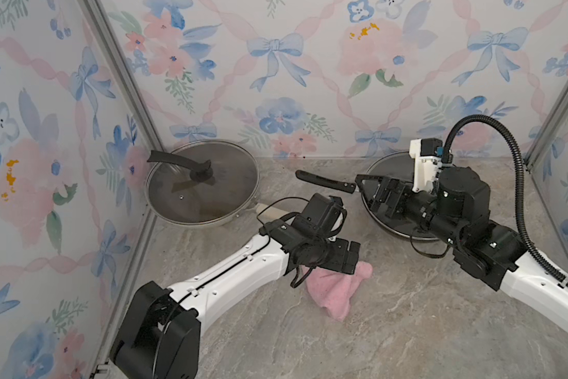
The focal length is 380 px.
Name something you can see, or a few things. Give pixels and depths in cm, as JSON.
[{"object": "glass lid on steel pan", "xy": [193, 181], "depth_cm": 103.7}]
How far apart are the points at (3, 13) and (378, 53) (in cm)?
76.5
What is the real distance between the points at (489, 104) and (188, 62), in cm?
84.5
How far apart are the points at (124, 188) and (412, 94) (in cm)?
84.4
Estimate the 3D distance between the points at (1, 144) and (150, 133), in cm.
54.0
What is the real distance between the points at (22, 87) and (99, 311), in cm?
53.6
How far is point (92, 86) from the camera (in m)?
0.906
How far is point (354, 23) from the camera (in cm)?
94.0
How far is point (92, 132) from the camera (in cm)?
90.6
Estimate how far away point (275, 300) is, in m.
0.939
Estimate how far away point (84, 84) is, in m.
0.876
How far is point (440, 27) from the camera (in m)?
0.948
